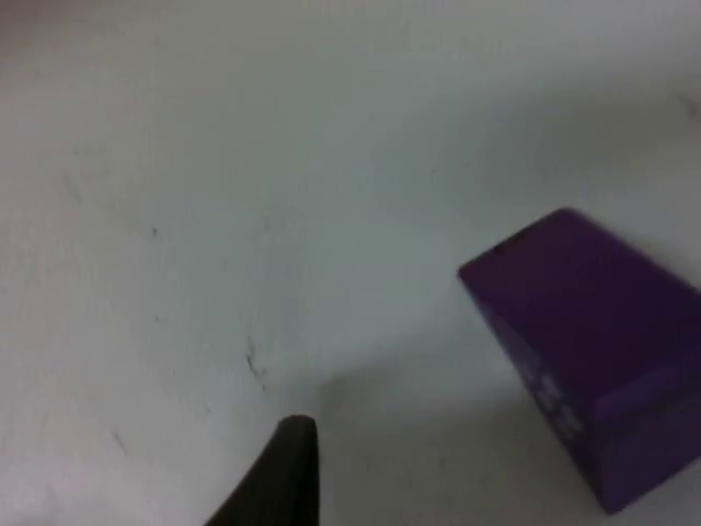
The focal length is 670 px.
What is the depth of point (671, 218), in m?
0.142
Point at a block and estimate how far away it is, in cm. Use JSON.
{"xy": [592, 341], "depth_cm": 11.6}
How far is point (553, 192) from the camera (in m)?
0.140
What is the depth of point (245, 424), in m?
0.127
